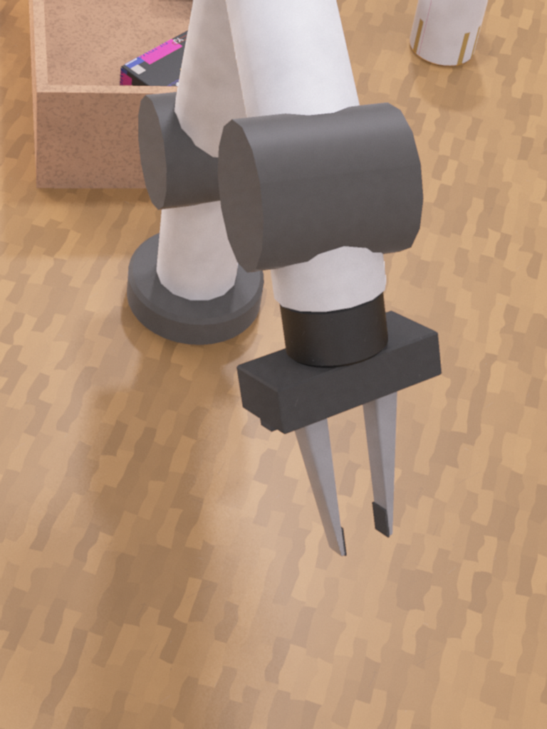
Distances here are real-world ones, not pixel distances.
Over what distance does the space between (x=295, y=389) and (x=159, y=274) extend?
1.486ft

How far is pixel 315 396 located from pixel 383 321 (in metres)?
0.067

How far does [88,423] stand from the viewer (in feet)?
4.372

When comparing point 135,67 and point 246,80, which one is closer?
point 246,80

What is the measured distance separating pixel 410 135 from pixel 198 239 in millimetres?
418

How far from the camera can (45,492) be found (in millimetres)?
1280

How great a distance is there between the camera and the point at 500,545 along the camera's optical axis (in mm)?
1299

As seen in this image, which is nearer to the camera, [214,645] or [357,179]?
[357,179]

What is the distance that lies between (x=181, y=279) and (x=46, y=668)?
1.250ft

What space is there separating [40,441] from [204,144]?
288 mm

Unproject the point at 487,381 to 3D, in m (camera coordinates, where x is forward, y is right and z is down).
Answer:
(1.420, 0.197, 0.015)

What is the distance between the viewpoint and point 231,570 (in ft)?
4.102

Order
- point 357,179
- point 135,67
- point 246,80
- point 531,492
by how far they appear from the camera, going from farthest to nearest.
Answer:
point 135,67 > point 531,492 > point 246,80 > point 357,179

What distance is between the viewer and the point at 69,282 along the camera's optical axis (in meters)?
1.439

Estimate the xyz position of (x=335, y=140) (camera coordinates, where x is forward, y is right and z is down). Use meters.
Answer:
(0.936, 0.037, -0.136)

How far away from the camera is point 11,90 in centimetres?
161.0

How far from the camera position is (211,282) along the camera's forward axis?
1.382 meters

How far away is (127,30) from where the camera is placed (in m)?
1.695

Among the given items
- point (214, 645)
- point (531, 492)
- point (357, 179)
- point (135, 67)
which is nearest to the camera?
point (357, 179)

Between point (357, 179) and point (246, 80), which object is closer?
point (357, 179)

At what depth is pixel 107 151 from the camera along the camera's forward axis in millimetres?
1494

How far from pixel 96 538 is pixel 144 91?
442 millimetres

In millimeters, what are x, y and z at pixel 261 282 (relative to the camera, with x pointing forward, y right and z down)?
(1423, -11, -76)
